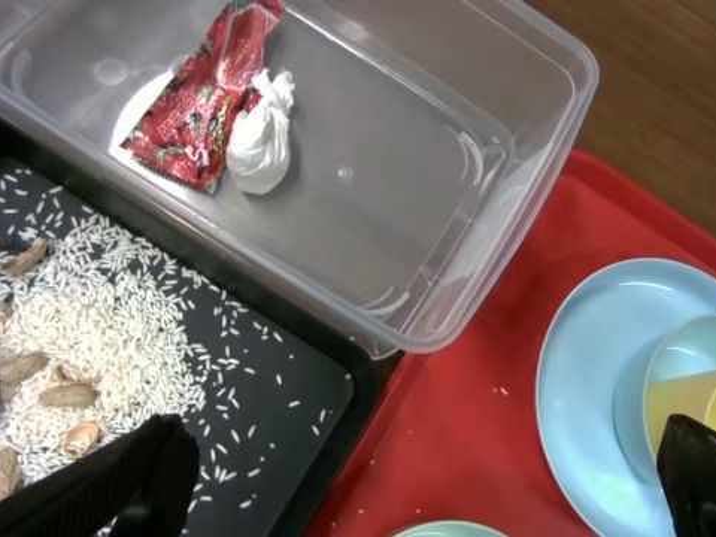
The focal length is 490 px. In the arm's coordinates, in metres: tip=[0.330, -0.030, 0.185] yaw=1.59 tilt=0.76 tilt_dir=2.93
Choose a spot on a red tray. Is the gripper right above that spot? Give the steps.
Red tray: pixel (446, 463)
Spot straight below the gripper: (354, 420)
Gap right in the picture ≈ 0.056 m
Gap up in the picture ≈ -0.024 m
Picture right, in the arm's axes = (cos(yaw), sin(yaw)) = (cos(1.59), sin(1.59)) = (-0.019, 1.000)
Picture up, in the arm's axes = (-sin(yaw), cos(yaw)) = (-1.000, -0.019)
Move = gap right · picture right + gap up · picture up = 0.056 · (-0.019, 1.000) + (-0.024) · (-1.000, -0.019) = (0.023, 0.056) m
New position = tip + move = (0.330, -0.030) + (0.023, 0.056) = (0.353, 0.026) m
Distance to move = √(0.023² + 0.056²) = 0.061 m
Lined up (within 0.02 m)? 0.061 ≥ 0.02, so no
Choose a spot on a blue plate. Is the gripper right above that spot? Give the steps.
Blue plate: pixel (645, 296)
Spot straight below the gripper: (354, 420)
Gap right in the picture ≈ 0.195 m
Gap up in the picture ≈ 0.082 m
Picture right, in the arm's axes = (cos(yaw), sin(yaw)) = (cos(1.59), sin(1.59)) = (-0.019, 1.000)
Picture up, in the arm's axes = (-sin(yaw), cos(yaw)) = (-1.000, -0.019)
Move = gap right · picture right + gap up · picture up = 0.195 · (-0.019, 1.000) + 0.082 · (-1.000, -0.019) = (-0.086, 0.193) m
New position = tip + move = (0.330, -0.030) + (-0.086, 0.193) = (0.244, 0.163) m
Distance to move = √((-0.086)² + 0.193²) = 0.211 m
Lined up (within 0.02 m)? 0.211 ≥ 0.02, so no
